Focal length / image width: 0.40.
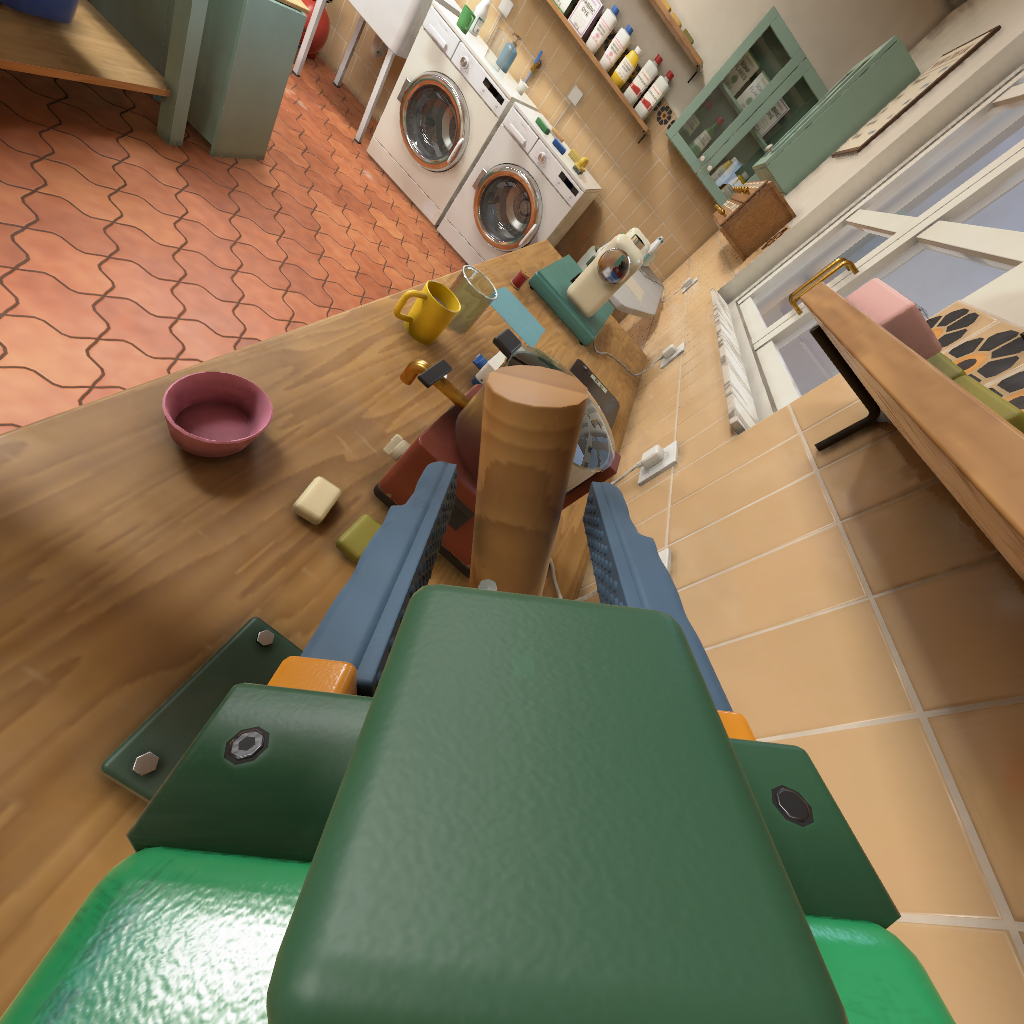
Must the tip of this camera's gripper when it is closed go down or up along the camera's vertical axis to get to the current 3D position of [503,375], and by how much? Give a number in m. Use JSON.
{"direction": "up", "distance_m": 0.027}

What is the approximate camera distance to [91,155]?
1520 millimetres

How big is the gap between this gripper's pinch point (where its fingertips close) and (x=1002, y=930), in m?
0.282

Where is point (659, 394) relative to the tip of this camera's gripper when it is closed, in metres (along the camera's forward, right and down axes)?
(1.026, 0.394, -0.310)

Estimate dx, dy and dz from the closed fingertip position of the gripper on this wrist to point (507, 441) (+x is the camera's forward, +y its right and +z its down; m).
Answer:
(-0.061, -0.005, -0.010)

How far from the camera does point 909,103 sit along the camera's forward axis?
4.589 ft

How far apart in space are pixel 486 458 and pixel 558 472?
0.062ft

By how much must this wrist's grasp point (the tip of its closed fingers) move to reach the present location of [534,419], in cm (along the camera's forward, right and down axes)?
(-6.7, 0.1, -1.4)

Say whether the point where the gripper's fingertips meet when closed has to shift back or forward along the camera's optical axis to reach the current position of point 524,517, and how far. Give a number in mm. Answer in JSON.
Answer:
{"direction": "back", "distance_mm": 48}

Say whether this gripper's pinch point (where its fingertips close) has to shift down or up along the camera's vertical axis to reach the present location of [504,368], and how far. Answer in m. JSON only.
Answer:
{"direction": "up", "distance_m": 0.030}

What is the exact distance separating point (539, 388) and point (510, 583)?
6.0cm

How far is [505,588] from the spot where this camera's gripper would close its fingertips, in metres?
0.044

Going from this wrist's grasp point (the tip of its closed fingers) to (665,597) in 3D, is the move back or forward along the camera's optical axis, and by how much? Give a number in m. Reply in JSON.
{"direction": "back", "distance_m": 0.062}

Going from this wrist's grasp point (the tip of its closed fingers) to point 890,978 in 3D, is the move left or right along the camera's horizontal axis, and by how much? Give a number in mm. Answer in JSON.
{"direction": "right", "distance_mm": 31}

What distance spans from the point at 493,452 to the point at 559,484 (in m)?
0.020

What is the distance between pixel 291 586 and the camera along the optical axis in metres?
0.422

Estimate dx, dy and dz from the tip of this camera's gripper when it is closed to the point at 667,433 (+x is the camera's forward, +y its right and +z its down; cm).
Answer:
(76.9, 32.6, -15.9)

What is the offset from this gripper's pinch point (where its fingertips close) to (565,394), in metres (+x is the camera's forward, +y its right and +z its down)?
(-0.062, 0.009, -0.021)

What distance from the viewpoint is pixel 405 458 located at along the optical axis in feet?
1.587

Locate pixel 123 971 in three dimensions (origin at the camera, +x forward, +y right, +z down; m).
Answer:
(0.036, -0.031, 0.037)
